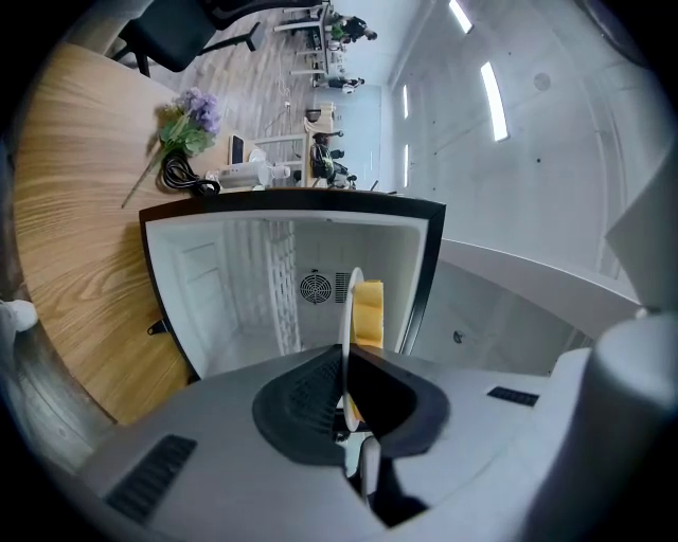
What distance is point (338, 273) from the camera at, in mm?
403
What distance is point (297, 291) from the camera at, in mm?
410
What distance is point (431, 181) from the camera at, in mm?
3616
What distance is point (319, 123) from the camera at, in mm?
3363
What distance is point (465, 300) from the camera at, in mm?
2464
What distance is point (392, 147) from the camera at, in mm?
4108
